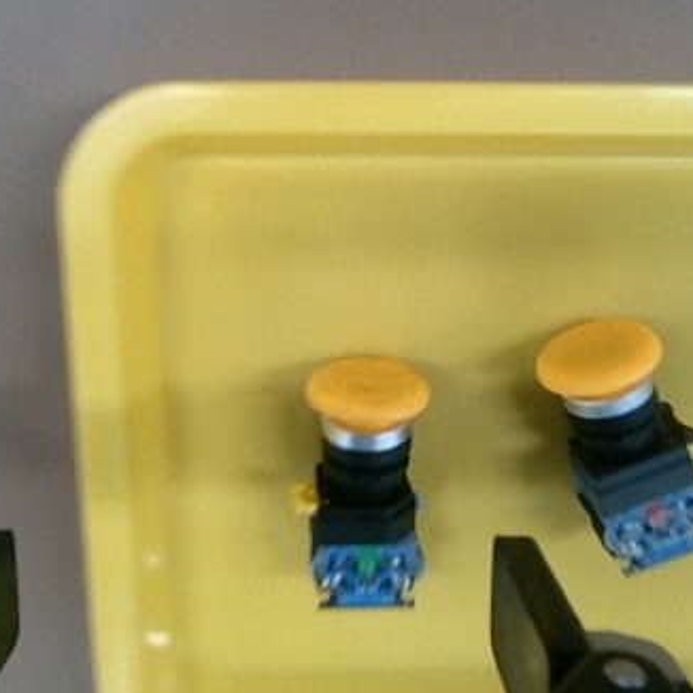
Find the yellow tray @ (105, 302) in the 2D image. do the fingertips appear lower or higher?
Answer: lower
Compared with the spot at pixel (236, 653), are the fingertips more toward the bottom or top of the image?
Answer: top
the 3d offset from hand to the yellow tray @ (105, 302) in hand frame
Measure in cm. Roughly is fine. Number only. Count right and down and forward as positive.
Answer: [-5, -4, 8]
